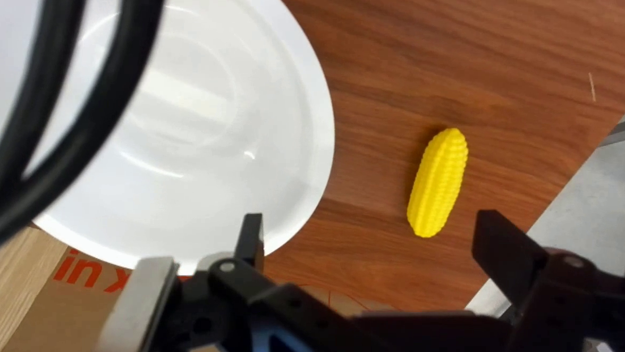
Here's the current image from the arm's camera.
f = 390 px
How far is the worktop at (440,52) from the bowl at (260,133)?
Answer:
roughly 127 mm
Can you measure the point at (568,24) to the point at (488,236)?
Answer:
roughly 165 mm
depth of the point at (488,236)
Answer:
roughly 153 mm
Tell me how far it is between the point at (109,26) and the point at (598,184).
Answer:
roughly 1197 mm
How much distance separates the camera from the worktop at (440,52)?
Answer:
roughly 249 mm
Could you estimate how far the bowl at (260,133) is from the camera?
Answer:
roughly 266 mm
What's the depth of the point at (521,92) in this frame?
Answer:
roughly 260 mm
